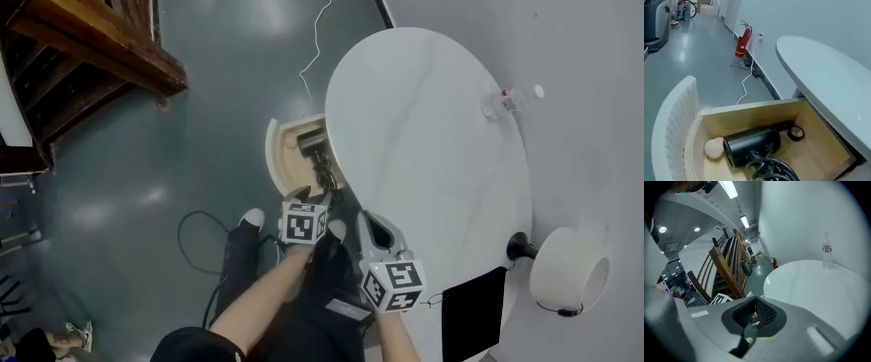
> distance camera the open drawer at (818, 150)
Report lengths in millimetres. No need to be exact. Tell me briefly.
It's roughly 299mm from the lens.
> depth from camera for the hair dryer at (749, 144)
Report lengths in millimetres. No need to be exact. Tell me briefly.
Somewhere near 250mm.
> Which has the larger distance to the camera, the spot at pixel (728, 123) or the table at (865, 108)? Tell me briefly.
The spot at pixel (728, 123), it's more distant.
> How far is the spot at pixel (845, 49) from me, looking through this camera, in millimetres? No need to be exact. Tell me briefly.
Roughly 621mm.
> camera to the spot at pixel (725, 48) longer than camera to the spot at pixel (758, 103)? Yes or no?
yes
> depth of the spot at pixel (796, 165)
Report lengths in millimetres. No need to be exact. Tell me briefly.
About 287mm.
